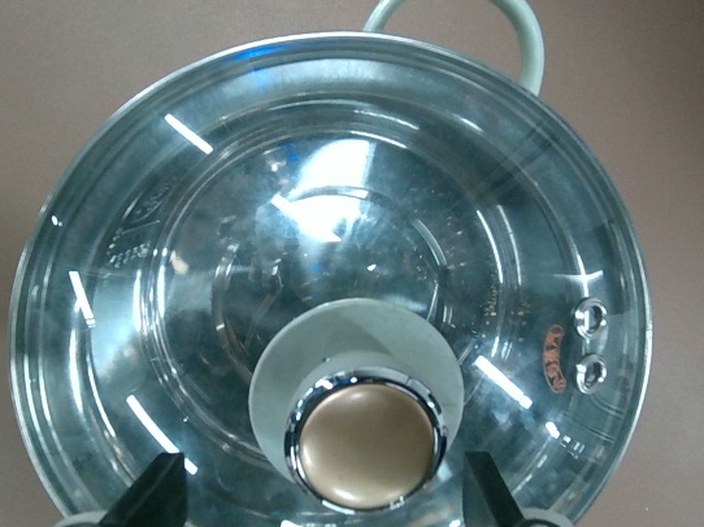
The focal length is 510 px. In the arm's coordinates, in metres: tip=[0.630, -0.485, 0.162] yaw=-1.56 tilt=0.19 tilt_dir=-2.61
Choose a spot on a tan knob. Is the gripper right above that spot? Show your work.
Tan knob: pixel (366, 441)
Going straight down, the gripper lands at: (316, 307)
Error right in the image ≈ 0.010 m
Error up in the image ≈ 0.027 m (measured in the arm's xy plane; from this camera angle, the point appears below the landing spot)
Image right, in the arm's axes = (cos(yaw), sin(yaw)) = (cos(-1.56), sin(-1.56)) = (0.011, -1.000)
Image up, in the arm's axes = (-sin(yaw), cos(yaw)) = (1.000, 0.011)
Move = error right × image right + error up × image up = 0.010 × (0.011, -1.000) + 0.027 × (1.000, 0.011) = (0.027, -0.010) m
Goal = tip + move = (0.630, -0.485) + (0.027, -0.010) = (0.657, -0.495) m
Distance to move = √(0.027² + (-0.010)²) = 0.029 m
Lined up (within 0.02 m)? 0.029 ≥ 0.02, so no
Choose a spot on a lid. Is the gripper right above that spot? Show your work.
Lid: pixel (291, 175)
Going straight down, the gripper lands at: (316, 307)
Error right in the image ≈ -0.009 m
Error up in the image ≈ 0.089 m
Image right, in the arm's axes = (cos(yaw), sin(yaw)) = (cos(-1.56), sin(-1.56)) = (0.011, -1.000)
Image up, in the arm's axes = (-sin(yaw), cos(yaw)) = (1.000, 0.011)
Move = error right × image right + error up × image up = -0.009 × (0.011, -1.000) + 0.089 × (1.000, 0.011) = (0.089, 0.010) m
Goal = tip + move = (0.630, -0.485) + (0.089, 0.010) = (0.719, -0.475) m
Distance to move = √(0.089² + 0.010²) = 0.090 m
Lined up (within 0.02 m)? 0.090 ≥ 0.02, so no
